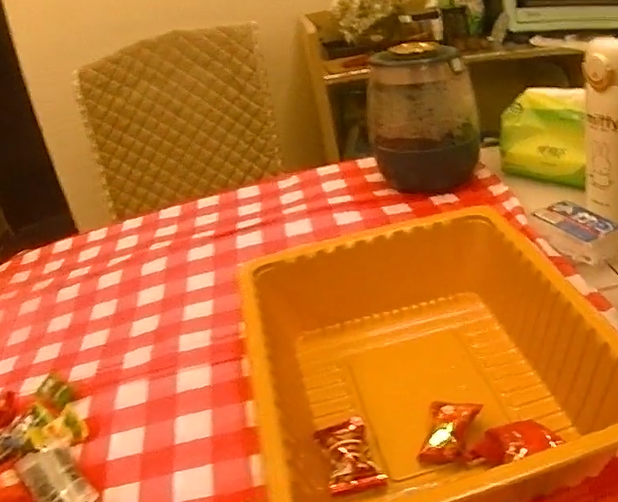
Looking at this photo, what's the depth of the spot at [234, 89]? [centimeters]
About 130.9 cm.
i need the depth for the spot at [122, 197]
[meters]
About 1.357 m from the camera.
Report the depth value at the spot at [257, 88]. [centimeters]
131.3 cm from the camera.
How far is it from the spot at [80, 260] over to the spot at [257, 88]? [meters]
My estimate is 0.701 m.
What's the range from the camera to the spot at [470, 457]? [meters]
Maybe 0.330 m.
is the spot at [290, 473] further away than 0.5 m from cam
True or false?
false
